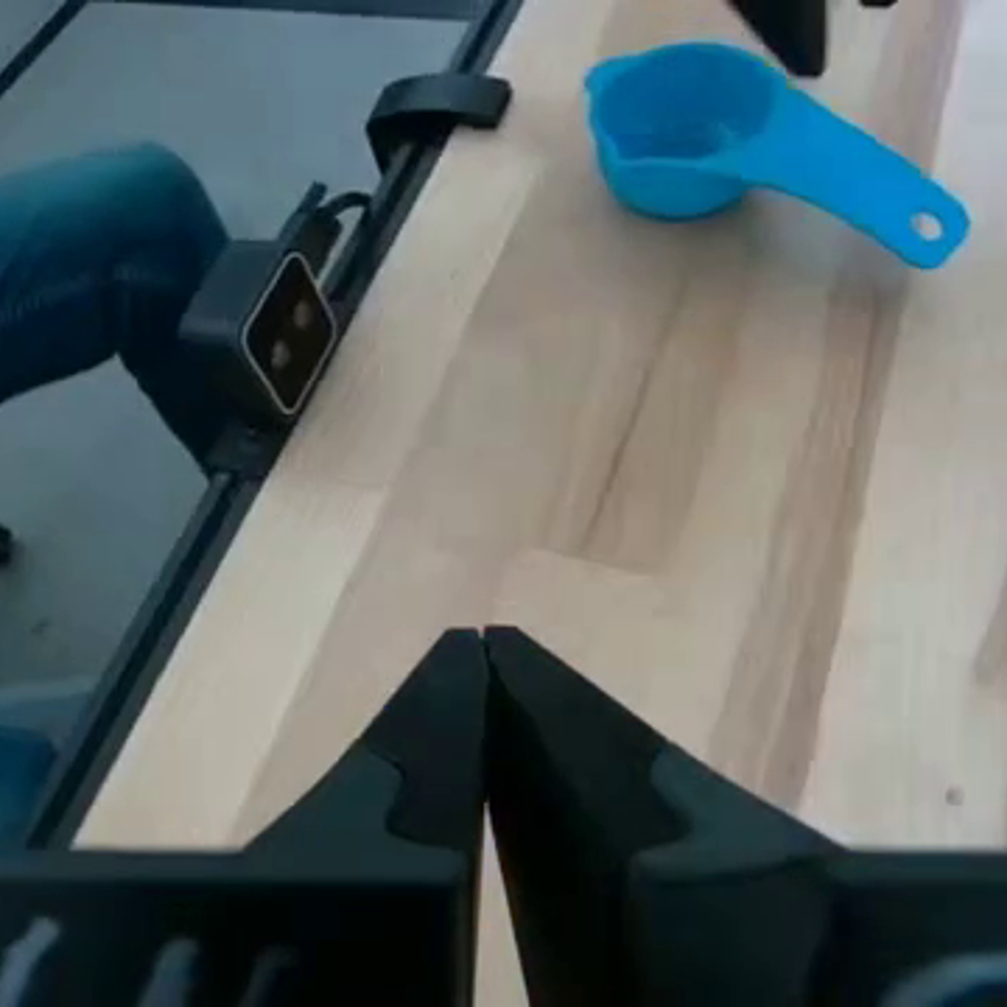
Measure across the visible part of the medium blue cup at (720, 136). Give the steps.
Real size: about 11.3 cm
Opposite edges: (592, 112), (928, 176)
Size in pixels = sqrt((928 - 592)^2 + (176 - 112)^2) = 342 px
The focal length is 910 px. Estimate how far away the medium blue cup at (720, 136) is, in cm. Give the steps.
Depth = focal length * real size / size in pixels = 910 * 11.3 / 342 = 30.1 cm
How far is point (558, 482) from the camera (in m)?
0.293
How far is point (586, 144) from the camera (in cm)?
37.0
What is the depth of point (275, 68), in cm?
178.6
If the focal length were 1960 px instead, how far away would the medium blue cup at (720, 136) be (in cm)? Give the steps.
Depth = focal length * real size / size in pixels = 1960 * 11.3 / 342 = 64.8 cm
